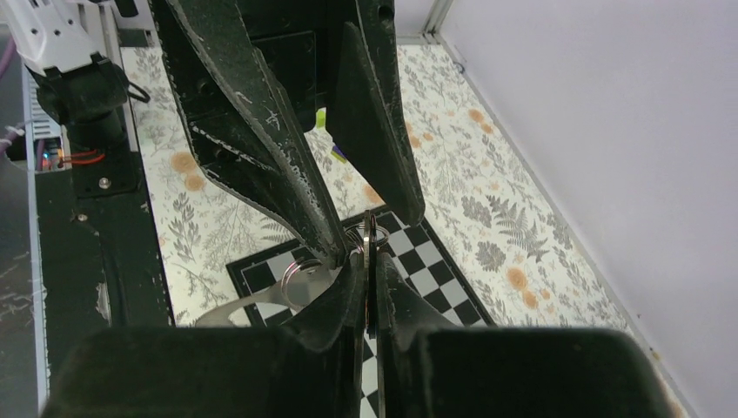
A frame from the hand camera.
Input: Distance from camera: which is greater, the spot at pixel [553, 129] or the spot at pixel [624, 149]?
Output: the spot at pixel [553, 129]
Input: Please report the distance between the lens and the spot at pixel [634, 124]. A rough figure will do.
Output: 629 millimeters
Input: How far back from the lens is the spot at pixel [329, 111]? A rough figure will do.
Output: 174 millimeters
Input: Camera distance of the spot at pixel [432, 26]? A rough figure will do.
Output: 993 millimeters
Input: how far is it the spot at pixel [624, 149] to the spot at pixel [379, 31]
A rough figure will do.
Output: 675 millimeters
Input: Give the depth of the spot at pixel [456, 304] relative to the camera. A rough figure will do.
Output: 565 millimeters
Input: How far does the camera sit from the spot at pixel [379, 31]? A rough figure will do.
Output: 141 millimeters
